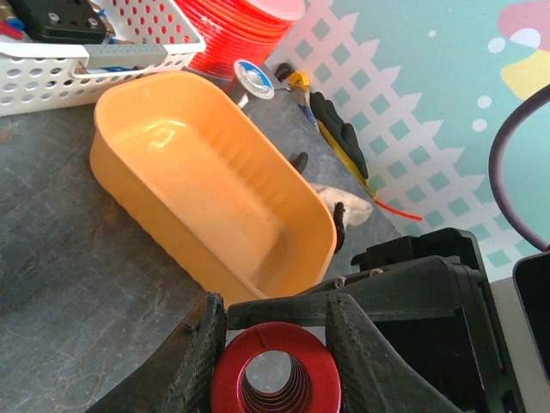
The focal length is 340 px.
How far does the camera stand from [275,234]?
0.401 metres

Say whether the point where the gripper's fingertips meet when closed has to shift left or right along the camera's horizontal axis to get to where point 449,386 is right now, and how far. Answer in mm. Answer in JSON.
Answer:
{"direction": "right", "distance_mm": 58}

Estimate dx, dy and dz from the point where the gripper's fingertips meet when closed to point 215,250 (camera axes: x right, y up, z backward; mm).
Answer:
(-51, 3, -162)

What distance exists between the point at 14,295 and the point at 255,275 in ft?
0.655

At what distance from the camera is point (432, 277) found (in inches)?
4.77

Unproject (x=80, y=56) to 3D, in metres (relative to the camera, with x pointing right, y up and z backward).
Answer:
(-0.146, 0.112, -0.242)

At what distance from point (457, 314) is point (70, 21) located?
40.2 centimetres

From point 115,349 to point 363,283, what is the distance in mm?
203

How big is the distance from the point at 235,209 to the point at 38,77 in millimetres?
209

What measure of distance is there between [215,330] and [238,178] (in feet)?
1.057

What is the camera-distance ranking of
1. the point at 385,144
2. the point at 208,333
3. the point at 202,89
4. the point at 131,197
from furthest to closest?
the point at 385,144 → the point at 202,89 → the point at 131,197 → the point at 208,333

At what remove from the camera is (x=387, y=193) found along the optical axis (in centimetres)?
69.1

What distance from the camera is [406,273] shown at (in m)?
0.121

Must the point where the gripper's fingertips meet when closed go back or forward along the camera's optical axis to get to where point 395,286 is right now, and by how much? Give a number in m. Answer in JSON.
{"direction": "forward", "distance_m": 0.023}

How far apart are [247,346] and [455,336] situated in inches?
3.15

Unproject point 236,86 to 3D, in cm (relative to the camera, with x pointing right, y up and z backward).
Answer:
(-5.5, 15.6, -42.1)

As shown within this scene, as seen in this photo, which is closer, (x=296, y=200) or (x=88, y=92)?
(x=88, y=92)

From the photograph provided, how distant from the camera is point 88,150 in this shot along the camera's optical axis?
0.980ft

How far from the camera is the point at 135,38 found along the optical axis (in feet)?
1.283

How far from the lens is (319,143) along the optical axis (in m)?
0.591

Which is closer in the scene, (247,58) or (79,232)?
(79,232)

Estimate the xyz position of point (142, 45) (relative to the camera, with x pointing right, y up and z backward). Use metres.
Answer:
(-0.122, 0.146, -0.293)

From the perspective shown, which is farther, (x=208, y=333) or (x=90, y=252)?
(x=90, y=252)

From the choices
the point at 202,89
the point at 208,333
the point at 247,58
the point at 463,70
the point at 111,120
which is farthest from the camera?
the point at 463,70

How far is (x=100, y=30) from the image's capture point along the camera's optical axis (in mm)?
341

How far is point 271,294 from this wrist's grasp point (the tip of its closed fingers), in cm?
25.4

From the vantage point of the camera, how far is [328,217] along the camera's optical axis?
1.226ft
